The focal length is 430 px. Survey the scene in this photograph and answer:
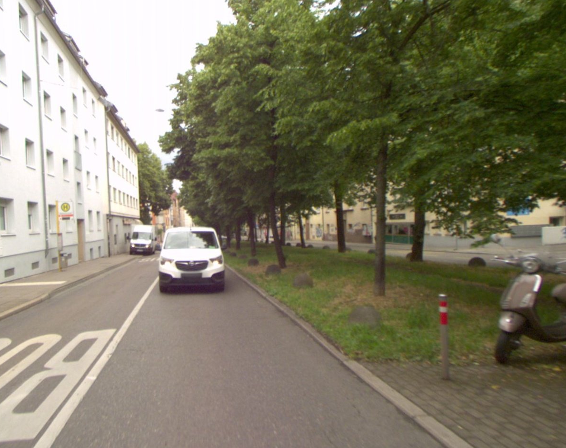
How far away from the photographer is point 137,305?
9.79 meters

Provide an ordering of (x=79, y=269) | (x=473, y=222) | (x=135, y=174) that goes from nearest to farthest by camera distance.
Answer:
(x=473, y=222), (x=79, y=269), (x=135, y=174)

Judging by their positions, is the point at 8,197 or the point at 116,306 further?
the point at 8,197

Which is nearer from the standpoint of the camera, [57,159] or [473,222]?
[473,222]

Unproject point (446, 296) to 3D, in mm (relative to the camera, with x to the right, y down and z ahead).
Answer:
(3064, 1449, 9517)

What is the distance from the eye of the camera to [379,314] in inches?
319

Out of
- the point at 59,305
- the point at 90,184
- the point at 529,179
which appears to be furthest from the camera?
the point at 90,184

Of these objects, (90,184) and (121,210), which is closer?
(90,184)

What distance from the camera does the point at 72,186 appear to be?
23.4m

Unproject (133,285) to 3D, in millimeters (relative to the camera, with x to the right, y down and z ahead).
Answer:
(-5308, 2125, 14354)

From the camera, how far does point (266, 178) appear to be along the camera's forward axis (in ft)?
52.9

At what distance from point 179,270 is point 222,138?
5.21 meters

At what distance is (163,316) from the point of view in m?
8.57

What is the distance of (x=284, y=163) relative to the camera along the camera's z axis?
14960 mm

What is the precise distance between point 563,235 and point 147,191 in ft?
141

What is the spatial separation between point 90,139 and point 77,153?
4.43 meters

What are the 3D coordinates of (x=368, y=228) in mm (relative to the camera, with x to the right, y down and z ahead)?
(7942, 506, 47027)

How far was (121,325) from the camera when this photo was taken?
300 inches

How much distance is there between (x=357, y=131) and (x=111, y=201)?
29.3 metres

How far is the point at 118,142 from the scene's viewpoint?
38856 mm

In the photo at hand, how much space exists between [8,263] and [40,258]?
11.3 feet

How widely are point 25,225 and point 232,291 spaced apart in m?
10.1

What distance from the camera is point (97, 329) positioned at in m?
7.45
